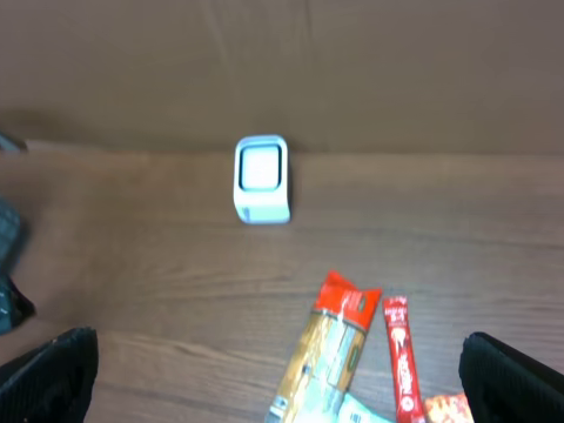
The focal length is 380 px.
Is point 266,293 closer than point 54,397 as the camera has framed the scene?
No

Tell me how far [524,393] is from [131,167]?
2.707ft

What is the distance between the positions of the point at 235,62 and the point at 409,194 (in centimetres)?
35.0

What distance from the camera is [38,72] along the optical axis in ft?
2.31

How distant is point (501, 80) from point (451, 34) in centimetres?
10.6

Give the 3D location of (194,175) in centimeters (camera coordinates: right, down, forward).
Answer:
(-17.2, -7.1, 75.1)

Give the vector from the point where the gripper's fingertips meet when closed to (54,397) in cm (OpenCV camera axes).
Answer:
(-4.7, 0.5, -1.5)

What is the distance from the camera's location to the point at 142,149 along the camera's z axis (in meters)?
0.82

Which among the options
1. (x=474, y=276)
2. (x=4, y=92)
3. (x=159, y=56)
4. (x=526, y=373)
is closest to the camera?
(x=526, y=373)

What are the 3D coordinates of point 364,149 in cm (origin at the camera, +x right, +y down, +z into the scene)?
(15.0, -11.2, 69.2)

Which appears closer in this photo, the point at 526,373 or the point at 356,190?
the point at 526,373

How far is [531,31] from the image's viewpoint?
0.46 m

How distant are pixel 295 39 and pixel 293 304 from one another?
38.4 centimetres

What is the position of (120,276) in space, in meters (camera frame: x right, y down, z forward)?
(-0.282, 0.114, 0.662)

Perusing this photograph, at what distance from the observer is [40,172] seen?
0.85 m

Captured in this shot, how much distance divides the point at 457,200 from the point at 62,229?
73.0 cm

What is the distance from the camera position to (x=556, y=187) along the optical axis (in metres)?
0.58

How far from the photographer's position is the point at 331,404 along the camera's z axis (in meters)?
0.46

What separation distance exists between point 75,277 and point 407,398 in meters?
0.58

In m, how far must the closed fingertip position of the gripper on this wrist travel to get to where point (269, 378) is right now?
0.47

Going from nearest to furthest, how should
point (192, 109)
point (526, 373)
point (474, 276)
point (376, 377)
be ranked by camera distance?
point (526, 373)
point (376, 377)
point (474, 276)
point (192, 109)

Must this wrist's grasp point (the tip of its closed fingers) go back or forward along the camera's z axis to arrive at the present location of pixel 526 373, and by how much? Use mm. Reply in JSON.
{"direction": "back", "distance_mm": 24}

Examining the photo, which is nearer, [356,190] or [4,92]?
[356,190]

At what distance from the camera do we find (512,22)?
45.5 cm

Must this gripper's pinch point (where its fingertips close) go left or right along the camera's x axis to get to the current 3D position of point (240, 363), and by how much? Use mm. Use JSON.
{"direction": "left", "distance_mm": 59}

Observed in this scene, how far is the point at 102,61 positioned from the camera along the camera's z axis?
2.112 ft

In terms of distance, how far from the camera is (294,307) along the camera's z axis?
57.1 centimetres
